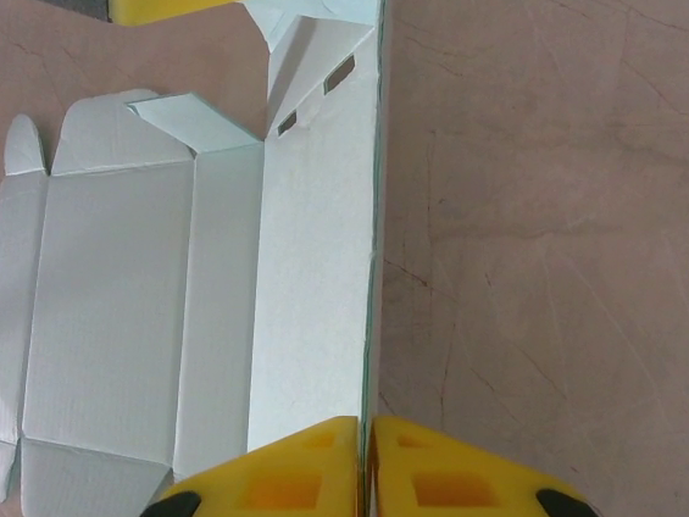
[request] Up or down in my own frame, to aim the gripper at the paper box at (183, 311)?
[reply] Down.
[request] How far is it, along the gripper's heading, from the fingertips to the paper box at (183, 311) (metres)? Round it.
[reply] About 0.12 m.
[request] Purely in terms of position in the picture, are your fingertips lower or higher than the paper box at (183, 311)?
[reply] Lower.
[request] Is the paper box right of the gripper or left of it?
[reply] Left.
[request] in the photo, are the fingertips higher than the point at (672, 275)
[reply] No.
